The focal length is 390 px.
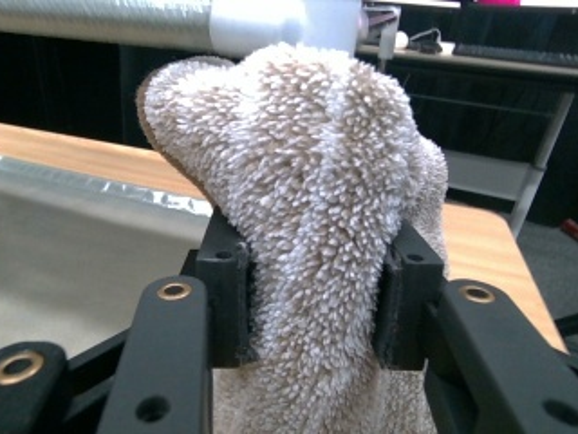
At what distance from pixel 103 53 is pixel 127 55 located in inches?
3.06

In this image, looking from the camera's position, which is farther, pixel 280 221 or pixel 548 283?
pixel 548 283

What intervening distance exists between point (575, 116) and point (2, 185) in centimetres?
193.3

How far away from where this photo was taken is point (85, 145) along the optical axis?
56.6cm

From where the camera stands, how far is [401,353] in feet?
0.273

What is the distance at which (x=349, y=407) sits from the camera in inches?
3.36

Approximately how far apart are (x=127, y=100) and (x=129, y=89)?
0.039m

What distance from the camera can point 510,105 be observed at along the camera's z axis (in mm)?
1571

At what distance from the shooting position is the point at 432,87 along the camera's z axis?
168.4cm

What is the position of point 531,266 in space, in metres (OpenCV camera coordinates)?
(0.966, 0.198, 1.604)

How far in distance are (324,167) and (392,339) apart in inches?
1.51

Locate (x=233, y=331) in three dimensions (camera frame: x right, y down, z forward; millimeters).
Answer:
(-11, 24, 80)

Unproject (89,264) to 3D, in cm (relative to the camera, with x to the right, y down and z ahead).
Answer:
(-16.5, 4.0, 31.6)

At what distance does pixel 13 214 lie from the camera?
37.5 centimetres

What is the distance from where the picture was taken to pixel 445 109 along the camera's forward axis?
1699mm

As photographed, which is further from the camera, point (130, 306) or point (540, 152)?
point (540, 152)

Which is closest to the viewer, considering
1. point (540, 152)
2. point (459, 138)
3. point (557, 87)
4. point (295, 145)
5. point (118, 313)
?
point (295, 145)

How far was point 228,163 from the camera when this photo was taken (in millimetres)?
85

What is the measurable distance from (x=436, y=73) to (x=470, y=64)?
0.087 m

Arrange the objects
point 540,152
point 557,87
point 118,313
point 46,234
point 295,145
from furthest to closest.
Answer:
point 540,152
point 557,87
point 46,234
point 118,313
point 295,145

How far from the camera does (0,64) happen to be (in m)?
1.285

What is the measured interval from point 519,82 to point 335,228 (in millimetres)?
1171
